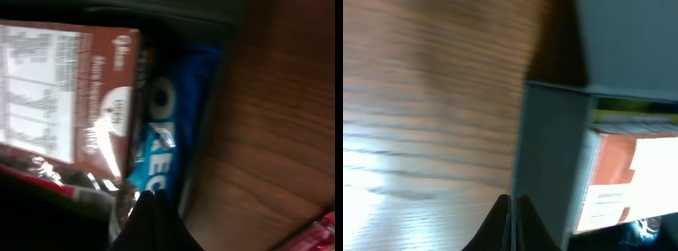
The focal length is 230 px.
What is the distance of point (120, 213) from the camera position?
172 millimetres

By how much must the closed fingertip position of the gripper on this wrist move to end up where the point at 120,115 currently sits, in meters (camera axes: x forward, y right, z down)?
(0.012, -0.015, -0.039)

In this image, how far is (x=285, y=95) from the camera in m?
0.182

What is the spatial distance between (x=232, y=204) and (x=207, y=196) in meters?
0.022

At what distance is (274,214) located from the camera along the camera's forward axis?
19.4 centimetres

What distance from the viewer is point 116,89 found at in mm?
105

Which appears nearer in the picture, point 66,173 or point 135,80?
point 135,80

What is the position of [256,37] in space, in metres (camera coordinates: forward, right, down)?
(0.180, 0.069, -0.069)

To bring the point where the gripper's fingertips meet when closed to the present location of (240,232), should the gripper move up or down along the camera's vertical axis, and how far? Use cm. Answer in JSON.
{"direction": "down", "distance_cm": 5.8}

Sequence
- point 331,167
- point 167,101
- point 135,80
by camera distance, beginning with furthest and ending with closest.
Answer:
point 331,167
point 167,101
point 135,80

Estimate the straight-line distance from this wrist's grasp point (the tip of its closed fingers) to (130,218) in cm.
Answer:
2.8

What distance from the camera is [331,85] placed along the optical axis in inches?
6.95

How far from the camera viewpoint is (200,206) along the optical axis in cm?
20.3

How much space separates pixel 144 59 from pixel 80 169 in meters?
0.067

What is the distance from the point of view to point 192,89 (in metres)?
0.157

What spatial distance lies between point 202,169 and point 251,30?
0.391 feet

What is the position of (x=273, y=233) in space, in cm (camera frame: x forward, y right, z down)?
(19.6, 8.8, 9.0)

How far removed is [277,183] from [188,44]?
13.3 cm

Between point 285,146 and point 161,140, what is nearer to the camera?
point 161,140

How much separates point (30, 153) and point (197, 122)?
11.1 cm

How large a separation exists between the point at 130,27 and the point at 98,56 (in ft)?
0.118

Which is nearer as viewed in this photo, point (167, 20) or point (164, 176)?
point (167, 20)

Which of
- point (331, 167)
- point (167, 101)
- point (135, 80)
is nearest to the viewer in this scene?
point (135, 80)

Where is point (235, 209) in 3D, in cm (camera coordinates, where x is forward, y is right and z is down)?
(19.8, 5.8, 7.2)

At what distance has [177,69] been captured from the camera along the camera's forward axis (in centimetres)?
15.3

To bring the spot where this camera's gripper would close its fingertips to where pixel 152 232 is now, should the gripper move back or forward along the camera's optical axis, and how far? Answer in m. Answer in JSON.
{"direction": "back", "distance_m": 0.032}

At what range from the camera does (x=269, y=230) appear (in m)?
0.196
